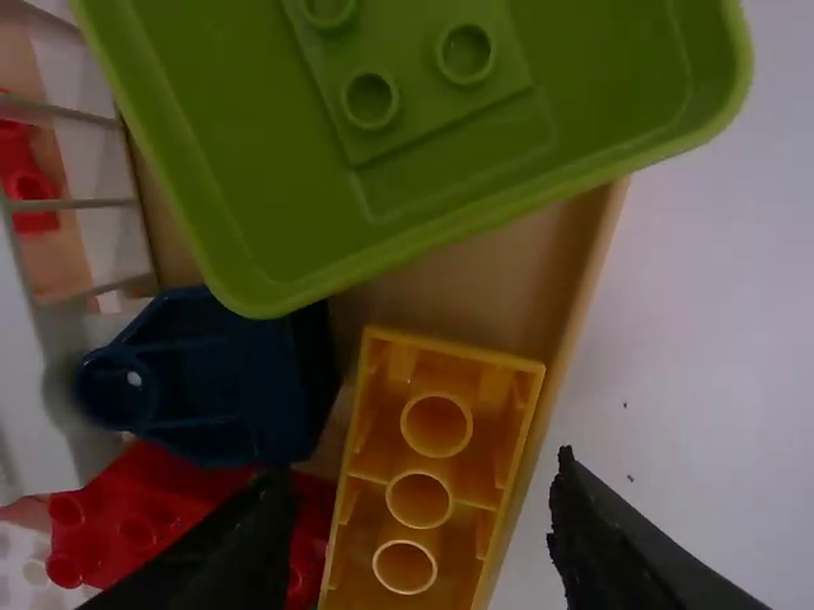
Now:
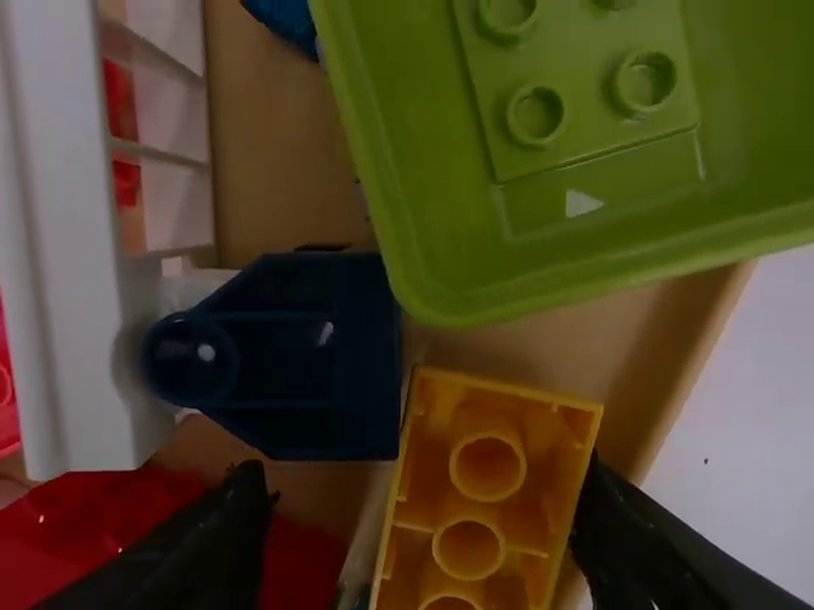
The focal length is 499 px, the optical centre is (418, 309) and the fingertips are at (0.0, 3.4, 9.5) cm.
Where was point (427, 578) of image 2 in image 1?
[385, 526]
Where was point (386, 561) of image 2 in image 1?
[342, 507]
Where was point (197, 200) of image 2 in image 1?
[131, 232]
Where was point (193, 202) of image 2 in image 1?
[127, 235]
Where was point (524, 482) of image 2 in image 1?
[471, 438]
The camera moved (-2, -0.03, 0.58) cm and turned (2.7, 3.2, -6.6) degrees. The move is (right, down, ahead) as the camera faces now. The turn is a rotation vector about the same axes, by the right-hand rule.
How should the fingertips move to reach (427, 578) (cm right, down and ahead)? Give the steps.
Same point in image 1: (385, 526)
Lens distortion: small
Without the rotation = (385, 526) rotated by (-2.7, -3.2, 6.6) degrees = (329, 549)
Shift in x = 329 - 427 = -98 px
Pixels from centre = 329 - 418 = -89 px
Depth = (focal length * move right - pixels from centre * move ahead) / shift = (499 * (-2) - (-89) * 0.58) / (-98) = (-998 - (-51.62)) / (-98) = -946.38 / (-98) = 9.7 cm
Right of the camera = (x - centre x) * depth / focal length = (427 - 418) * 9.7 / 499 = 0.2 cm
Down from the camera = (y - centre y) * depth / focal length = (578 - 309) * 9.7 / 499 = 5.2 cm
Offset = (right, down, depth) - fingertips = (0.2, 5.2, 9.7) - (0.0, 3.4, 9.5) = (0.2, 1.8, 0.2) cm
Is that point where the fingertips would close? maybe
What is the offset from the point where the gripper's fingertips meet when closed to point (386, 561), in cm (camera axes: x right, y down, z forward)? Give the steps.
Same point in image 1: (342, 507)
Lens distortion: small
Without the rotation = (342, 507) rotated by (-2.7, -3.2, 6.6) degrees = (287, 525)
Shift in x = 287 - 386 = -99 px
Pixels from centre = 287 - 418 = -131 px
Depth = (focal length * move right - pixels from centre * move ahead) / shift = (499 * (-2) - (-131) * 0.58) / (-99) = (-998 - (-75.98)) / (-99) = -922.02 / (-99) = 9.3 cm
Right of the camera = (x - centre x) * depth / focal length = (386 - 418) * 9.3 / 499 = -0.6 cm
Down from the camera = (y - centre y) * depth / focal length = (561 - 309) * 9.3 / 499 = 4.7 cm
Offset = (right, down, depth) - fingertips = (-0.6, 4.7, 9.3) - (0.0, 3.4, 9.5) = (-0.6, 1.3, -0.2) cm
Is that point where the fingertips would close? maybe
